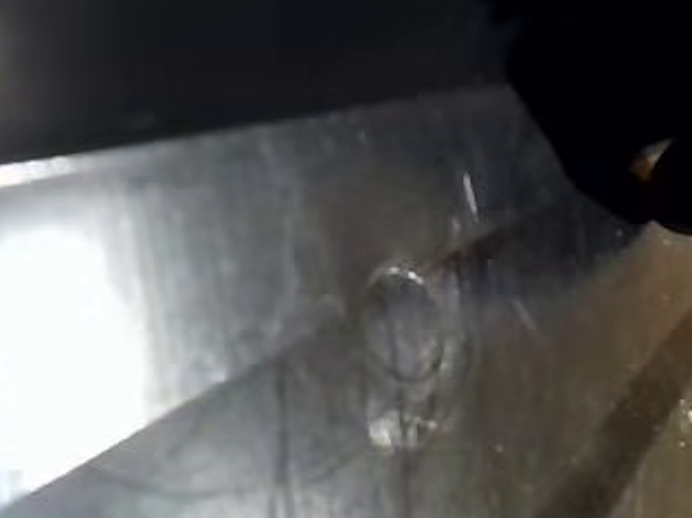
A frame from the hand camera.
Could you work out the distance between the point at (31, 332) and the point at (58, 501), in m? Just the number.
0.026
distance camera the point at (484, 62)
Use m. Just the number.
0.142
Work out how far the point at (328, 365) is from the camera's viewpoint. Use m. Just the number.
0.125
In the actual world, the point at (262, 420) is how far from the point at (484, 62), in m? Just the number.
0.087
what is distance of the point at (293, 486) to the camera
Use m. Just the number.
0.103
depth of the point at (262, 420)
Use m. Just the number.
0.117
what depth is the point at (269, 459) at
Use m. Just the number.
0.112
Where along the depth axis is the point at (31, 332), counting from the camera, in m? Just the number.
0.111
